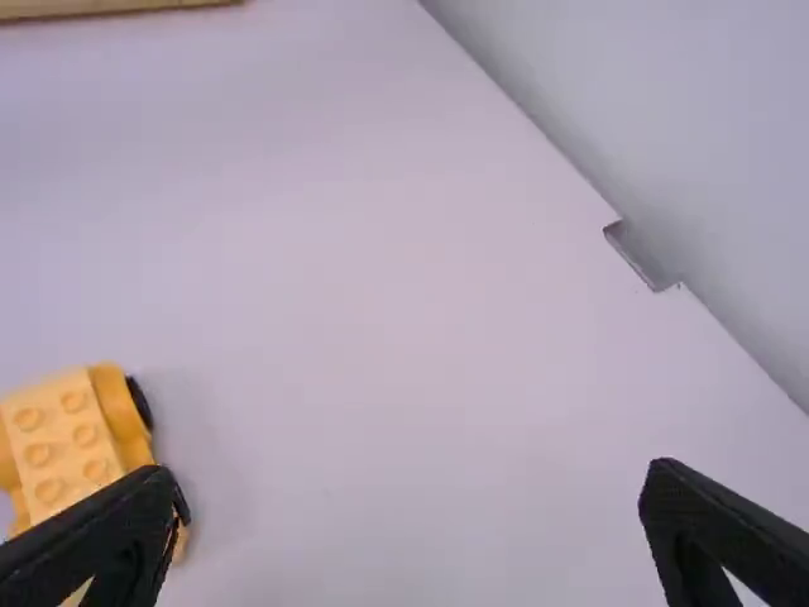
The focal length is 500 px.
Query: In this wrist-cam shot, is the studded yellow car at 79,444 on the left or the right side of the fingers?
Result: Left.
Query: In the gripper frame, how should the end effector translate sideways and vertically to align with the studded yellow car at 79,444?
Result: Left 132 mm and down 62 mm.
